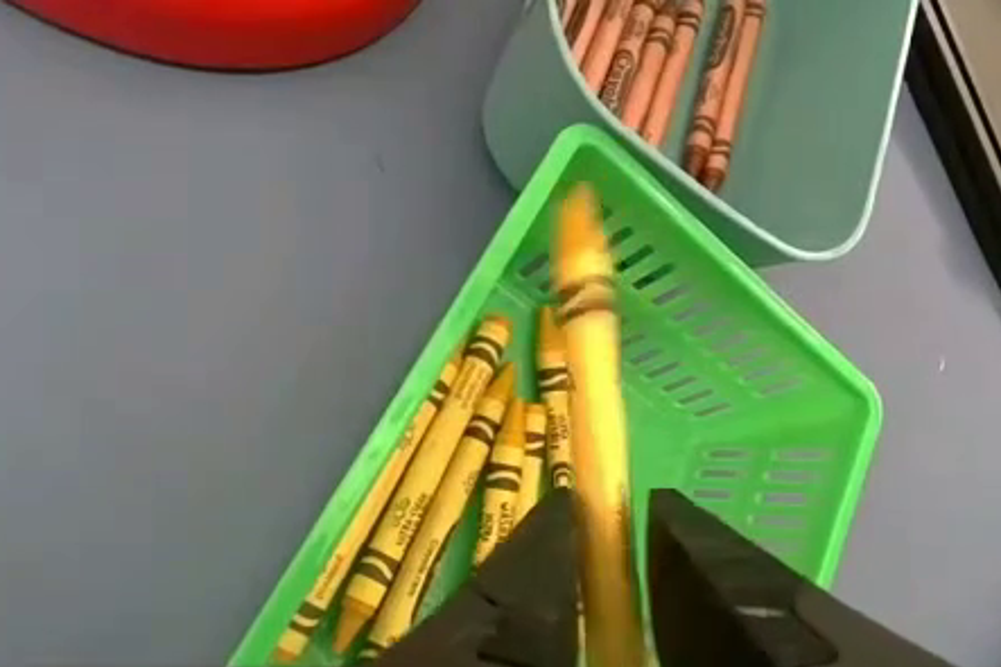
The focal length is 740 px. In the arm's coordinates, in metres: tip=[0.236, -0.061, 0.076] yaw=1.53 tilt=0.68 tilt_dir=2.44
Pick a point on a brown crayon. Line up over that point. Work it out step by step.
Brown crayon: at (737, 89)
Where the gripper would land: (446, 531)
Offset right in the picture ≈ 0.100 m
Offset up in the picture ≈ 0.148 m
Picture right, in the arm's axes = (cos(yaw), sin(yaw)) = (cos(1.53), sin(1.53)) = (0.041, 0.999)
Picture up, in the arm's axes = (-sin(yaw), cos(yaw)) = (-0.999, 0.041)
Move = offset right × picture right + offset up × picture up = 0.100 × (0.041, 0.999) + 0.148 × (-0.999, 0.041) = (-0.144, 0.106) m
New position = tip + move = (0.236, -0.061) + (-0.144, 0.106) = (0.092, 0.045) m
Length of the move = √((-0.144)² + 0.106²) = 0.179 m
Lined up already (within 0.02 m)? 0.179 ≥ 0.02, so no
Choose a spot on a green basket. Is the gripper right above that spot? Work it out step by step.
Green basket: at (753, 403)
Where the gripper would land: (446, 531)
Offset right in the picture ≈ 0.087 m
Offset up in the picture ≈ 0.037 m
Picture right, in the arm's axes = (cos(yaw), sin(yaw)) = (cos(1.53), sin(1.53)) = (0.041, 0.999)
Picture up, in the arm's axes = (-sin(yaw), cos(yaw)) = (-0.999, 0.041)
Move = offset right × picture right + offset up × picture up = 0.087 × (0.041, 0.999) + 0.037 × (-0.999, 0.041) = (-0.033, 0.088) m
New position = tip + move = (0.236, -0.061) + (-0.033, 0.088) = (0.203, 0.027) m
Length of the move = √((-0.033)² + 0.088²) = 0.094 m
Lined up (within 0.02 m)? 0.094 ≥ 0.02, so no
